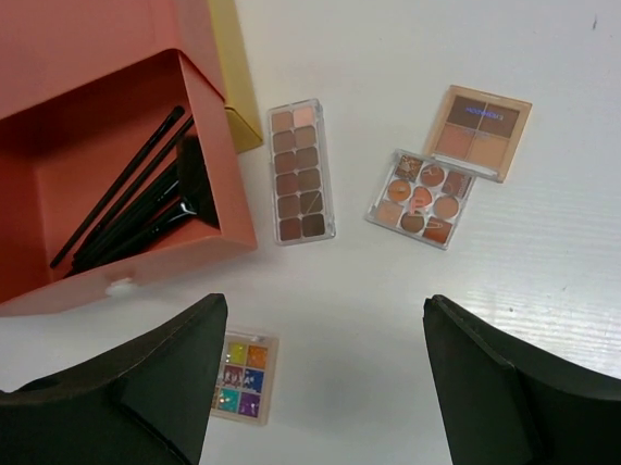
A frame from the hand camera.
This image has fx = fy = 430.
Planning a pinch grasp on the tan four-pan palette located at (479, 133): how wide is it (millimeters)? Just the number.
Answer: 71
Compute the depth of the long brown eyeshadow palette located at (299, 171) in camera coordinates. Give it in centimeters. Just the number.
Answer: 38.2
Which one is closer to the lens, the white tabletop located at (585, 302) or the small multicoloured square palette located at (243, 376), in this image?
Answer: white tabletop
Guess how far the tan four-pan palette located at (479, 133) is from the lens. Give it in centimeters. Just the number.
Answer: 35.1
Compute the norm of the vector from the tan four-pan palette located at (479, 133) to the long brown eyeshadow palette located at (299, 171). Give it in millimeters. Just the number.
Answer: 155
